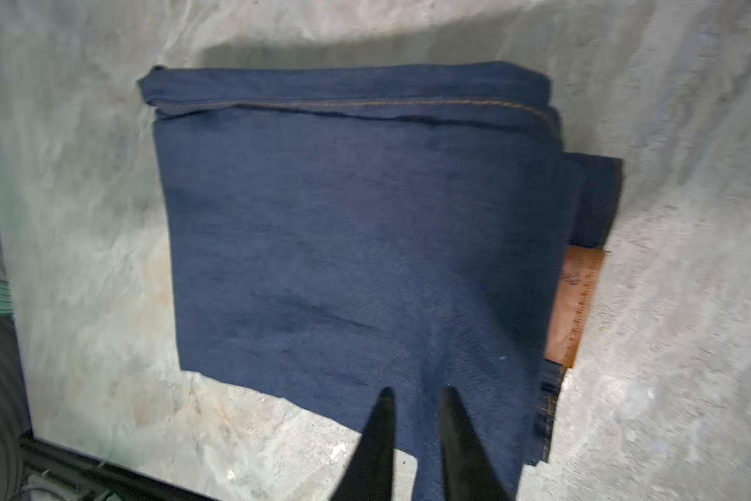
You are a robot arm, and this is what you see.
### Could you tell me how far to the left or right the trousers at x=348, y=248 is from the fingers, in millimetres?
39 millimetres to the left to line up with the trousers at x=348, y=248.

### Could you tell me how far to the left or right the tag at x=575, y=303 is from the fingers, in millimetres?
91 millimetres to the right to line up with the tag at x=575, y=303.

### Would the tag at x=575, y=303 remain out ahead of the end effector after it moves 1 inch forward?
Yes

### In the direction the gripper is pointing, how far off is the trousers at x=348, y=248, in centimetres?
Looks like 9.8 centimetres.

